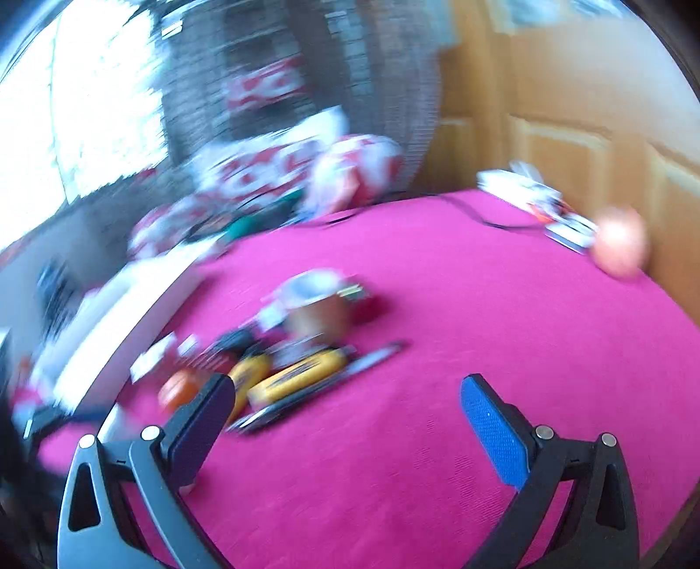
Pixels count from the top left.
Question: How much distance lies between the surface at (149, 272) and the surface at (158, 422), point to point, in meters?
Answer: 0.337

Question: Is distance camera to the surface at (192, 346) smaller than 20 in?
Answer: Yes

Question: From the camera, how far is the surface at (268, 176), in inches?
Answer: 31.5

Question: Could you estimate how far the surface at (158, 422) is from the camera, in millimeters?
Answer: 181

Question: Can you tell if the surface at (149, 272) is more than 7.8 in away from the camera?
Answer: Yes

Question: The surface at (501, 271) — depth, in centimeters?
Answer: 25.6

